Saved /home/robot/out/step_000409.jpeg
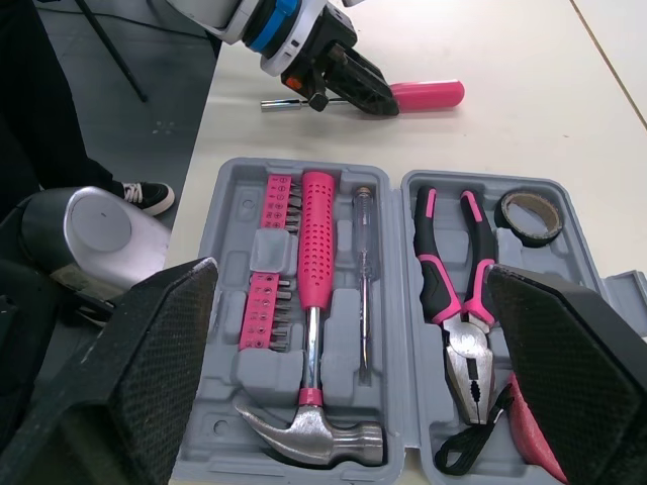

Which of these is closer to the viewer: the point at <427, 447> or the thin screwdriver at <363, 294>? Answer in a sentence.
Looking at the point at <427, 447> and the thin screwdriver at <363, 294>, the camera sits closer to the point at <427, 447>.
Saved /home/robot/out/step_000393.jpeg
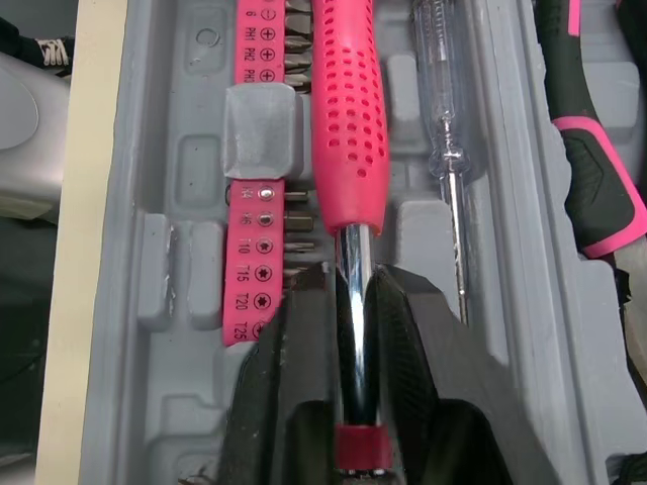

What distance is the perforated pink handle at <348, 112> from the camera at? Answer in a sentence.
The camera sees the perforated pink handle at <348, 112> at a depth of 10.7 cm.
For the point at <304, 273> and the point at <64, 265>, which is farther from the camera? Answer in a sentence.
Of the pair the point at <304, 273> and the point at <64, 265>, the one farther out is the point at <64, 265>.
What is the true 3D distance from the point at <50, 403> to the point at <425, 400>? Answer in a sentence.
The straight-line distance between the point at <50, 403> and the point at <425, 400> is 11.3 cm.
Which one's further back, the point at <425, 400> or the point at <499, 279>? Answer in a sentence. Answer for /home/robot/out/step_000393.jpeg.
Of the point at <425, 400> and the point at <499, 279>, the more remote from the camera is the point at <499, 279>.
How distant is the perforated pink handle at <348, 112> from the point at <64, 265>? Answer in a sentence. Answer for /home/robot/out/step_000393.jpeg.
Going straight from the point at <64, 265> to the perforated pink handle at <348, 112> covers 10.0 cm.
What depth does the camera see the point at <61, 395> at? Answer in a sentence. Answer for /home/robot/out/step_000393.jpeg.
The camera is separated from the point at <61, 395> by 11.5 cm.
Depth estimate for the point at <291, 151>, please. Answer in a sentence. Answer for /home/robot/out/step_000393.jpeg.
The point at <291, 151> appears at a camera distance of 11.6 cm.
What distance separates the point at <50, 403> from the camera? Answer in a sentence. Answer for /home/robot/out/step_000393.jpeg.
The camera sees the point at <50, 403> at a depth of 11.5 cm.
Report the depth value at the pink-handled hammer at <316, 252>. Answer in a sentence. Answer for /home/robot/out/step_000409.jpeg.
Looking through the camera, the pink-handled hammer at <316, 252> is about 24.1 cm away.
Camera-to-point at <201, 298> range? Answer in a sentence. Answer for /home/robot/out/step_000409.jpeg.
From the lens, the point at <201, 298> is about 9.1 cm away.
